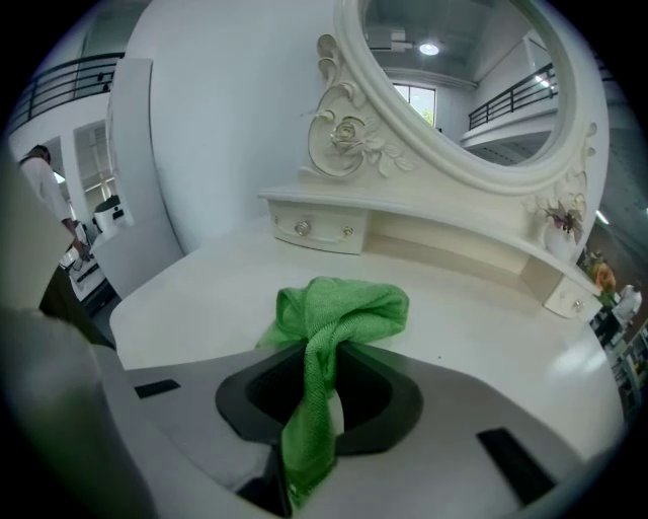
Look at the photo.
**Question:** Figure out the depth difference between pixel (245, 241) and the closer pixel (458, 272)
A: 3.7 centimeters
B: 7.6 centimeters
**Answer:** B: 7.6 centimeters

**Question:** distance from camera to pixel (421, 202)?
A: 24.6 centimeters
B: 34.7 centimeters
C: 49.0 centimeters
**Answer:** A: 24.6 centimeters

**Question:** Let me know the depth of pixel (318, 242).
A: 58.5 centimeters
B: 24.6 centimeters
C: 37.9 centimeters
D: 90.2 centimeters
**Answer:** B: 24.6 centimeters

**Question:** At what distance from the camera does pixel (452, 313) appear?
A: 14.5 centimeters
B: 30.9 centimeters
C: 6.8 centimeters
**Answer:** A: 14.5 centimeters

**Question:** How far does the camera sit from pixel (403, 176)?
A: 24.3 centimeters
B: 15.3 centimeters
**Answer:** A: 24.3 centimeters

